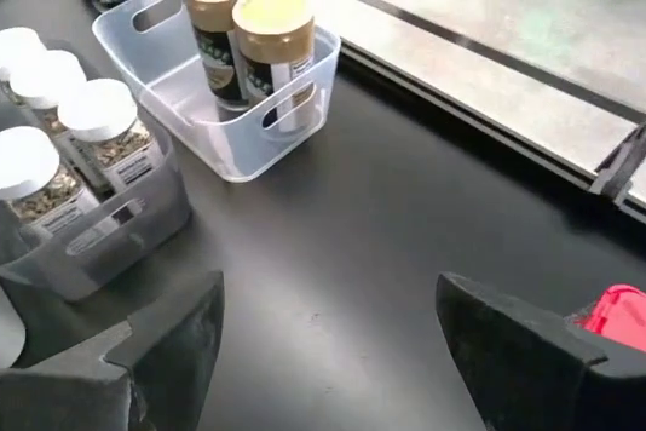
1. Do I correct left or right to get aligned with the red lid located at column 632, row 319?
right
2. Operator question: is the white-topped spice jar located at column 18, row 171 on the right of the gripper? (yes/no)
no
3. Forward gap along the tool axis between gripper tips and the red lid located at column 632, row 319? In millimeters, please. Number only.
71
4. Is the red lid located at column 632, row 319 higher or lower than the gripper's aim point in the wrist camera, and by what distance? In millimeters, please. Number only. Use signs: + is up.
-58
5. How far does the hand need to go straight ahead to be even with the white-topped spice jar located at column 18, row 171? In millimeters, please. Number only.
127
